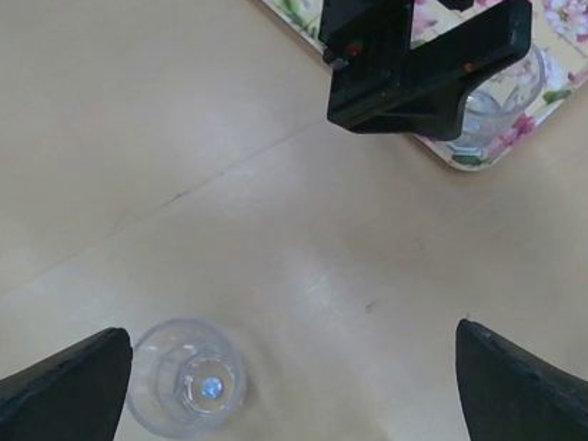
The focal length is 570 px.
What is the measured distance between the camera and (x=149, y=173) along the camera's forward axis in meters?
0.422

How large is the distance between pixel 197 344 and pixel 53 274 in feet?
0.390

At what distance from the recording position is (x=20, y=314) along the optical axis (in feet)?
1.289

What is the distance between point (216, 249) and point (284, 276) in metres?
0.052

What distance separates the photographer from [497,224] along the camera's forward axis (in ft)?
1.255

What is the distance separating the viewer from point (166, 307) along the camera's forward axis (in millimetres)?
385

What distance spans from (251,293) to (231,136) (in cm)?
12.1

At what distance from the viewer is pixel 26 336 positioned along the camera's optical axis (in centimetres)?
38.7

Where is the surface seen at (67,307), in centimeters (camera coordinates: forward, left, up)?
(39.2, 15.7, -6.1)

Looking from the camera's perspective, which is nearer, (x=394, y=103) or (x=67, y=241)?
(x=394, y=103)

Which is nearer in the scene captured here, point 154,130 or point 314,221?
point 314,221

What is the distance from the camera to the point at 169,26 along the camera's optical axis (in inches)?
18.36

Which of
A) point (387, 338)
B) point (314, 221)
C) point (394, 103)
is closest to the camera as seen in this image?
point (394, 103)

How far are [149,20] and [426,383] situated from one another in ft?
1.157

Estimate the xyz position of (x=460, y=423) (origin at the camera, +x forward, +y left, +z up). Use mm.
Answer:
(340, -104, -126)

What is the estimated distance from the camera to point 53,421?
0.103 m

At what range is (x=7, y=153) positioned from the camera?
1.441 feet

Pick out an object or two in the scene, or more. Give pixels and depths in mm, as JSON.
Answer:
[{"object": "tray", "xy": [580, 4], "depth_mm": 434}]
